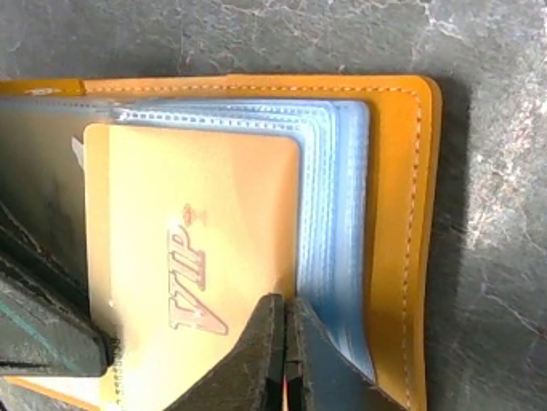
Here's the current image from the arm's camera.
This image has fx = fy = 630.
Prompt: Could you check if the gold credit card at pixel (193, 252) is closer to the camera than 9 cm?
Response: Nope.

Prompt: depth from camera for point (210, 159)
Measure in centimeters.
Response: 14.9 cm.

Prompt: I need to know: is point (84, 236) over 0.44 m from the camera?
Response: Nope.

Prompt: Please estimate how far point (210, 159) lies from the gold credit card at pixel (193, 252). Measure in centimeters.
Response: 2.4 cm.

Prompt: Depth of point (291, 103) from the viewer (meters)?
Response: 0.138 m.

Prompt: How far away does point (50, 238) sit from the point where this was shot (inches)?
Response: 7.2 in.

